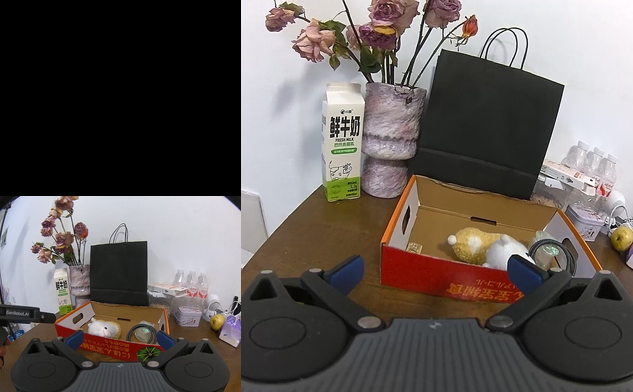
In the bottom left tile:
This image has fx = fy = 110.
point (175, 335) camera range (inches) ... 14.0
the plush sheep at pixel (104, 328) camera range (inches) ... 10.2
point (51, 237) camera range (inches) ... 22.7
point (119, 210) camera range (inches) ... 17.0
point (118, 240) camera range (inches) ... 19.5
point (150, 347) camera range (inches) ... 8.7
